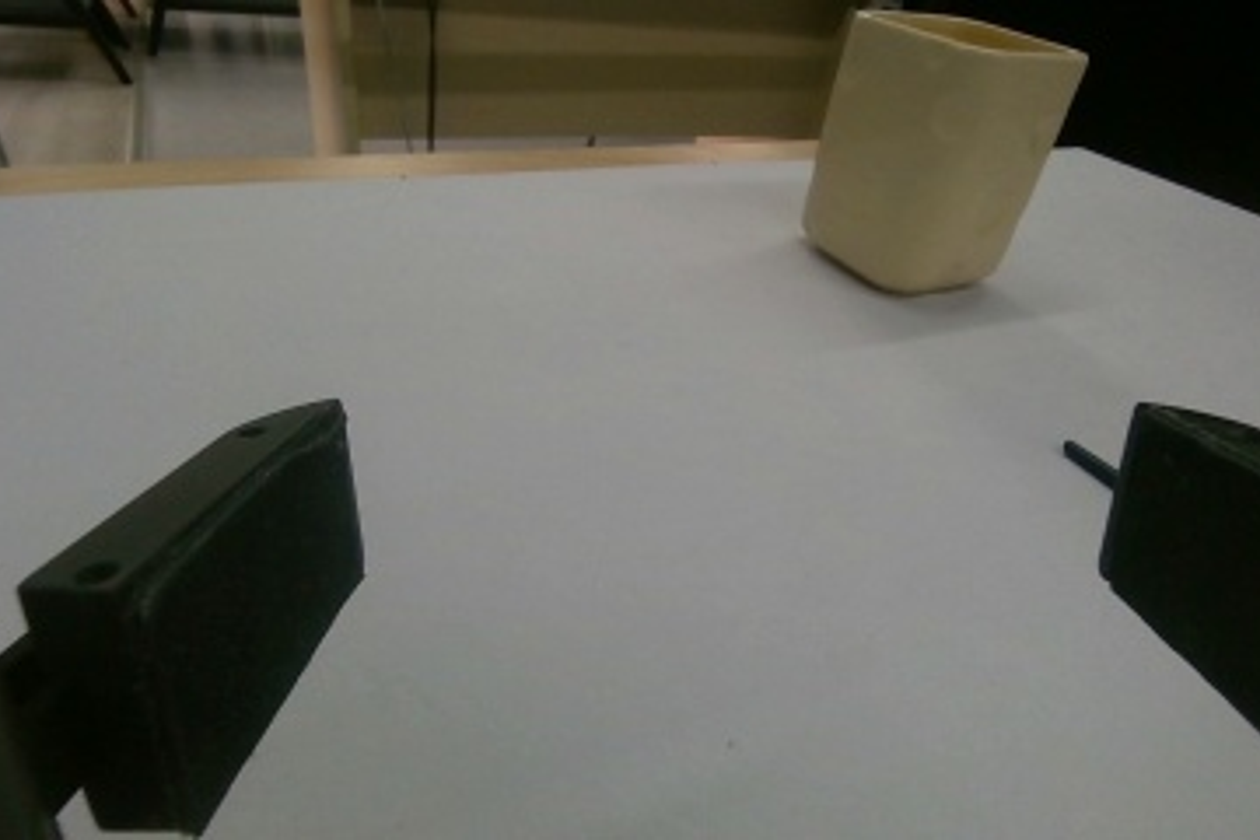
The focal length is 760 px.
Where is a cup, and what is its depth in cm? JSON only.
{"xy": [953, 92], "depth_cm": 30.5}
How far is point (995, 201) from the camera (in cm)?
34.3
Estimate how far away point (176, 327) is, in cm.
26.0
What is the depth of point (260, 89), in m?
2.724
